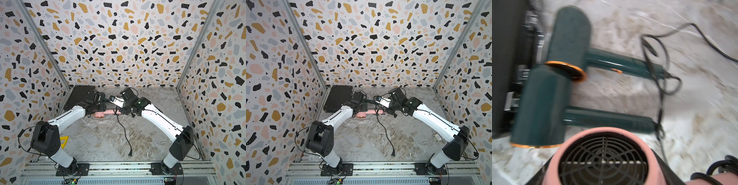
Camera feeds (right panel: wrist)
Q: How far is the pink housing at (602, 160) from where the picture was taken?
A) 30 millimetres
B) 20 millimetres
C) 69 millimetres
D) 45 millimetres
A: C
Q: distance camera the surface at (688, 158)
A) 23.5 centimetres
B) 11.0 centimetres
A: A
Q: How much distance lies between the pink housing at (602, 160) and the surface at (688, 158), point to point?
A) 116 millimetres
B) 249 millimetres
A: B
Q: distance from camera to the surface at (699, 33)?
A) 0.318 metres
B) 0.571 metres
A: A
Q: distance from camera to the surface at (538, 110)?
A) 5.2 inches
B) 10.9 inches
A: A
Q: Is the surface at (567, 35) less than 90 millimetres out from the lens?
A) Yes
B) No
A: B
